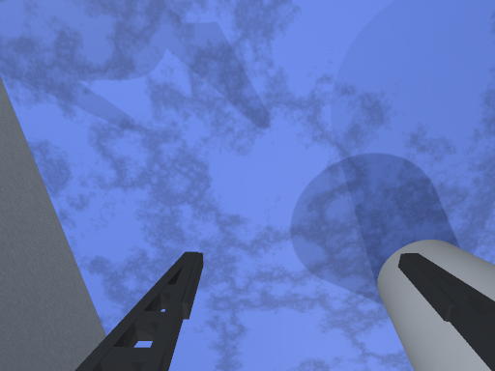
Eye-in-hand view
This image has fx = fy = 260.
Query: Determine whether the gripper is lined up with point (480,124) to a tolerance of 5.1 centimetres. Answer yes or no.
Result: no
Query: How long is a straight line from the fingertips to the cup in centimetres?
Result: 9 centimetres
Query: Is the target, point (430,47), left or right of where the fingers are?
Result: right
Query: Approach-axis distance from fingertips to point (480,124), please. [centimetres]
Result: 8 centimetres
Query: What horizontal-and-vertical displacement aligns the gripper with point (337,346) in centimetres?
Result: right by 5 centimetres, then down by 14 centimetres
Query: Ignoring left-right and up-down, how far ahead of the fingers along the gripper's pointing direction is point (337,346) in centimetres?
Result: 8 centimetres
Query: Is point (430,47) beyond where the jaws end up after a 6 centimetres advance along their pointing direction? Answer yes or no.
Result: yes
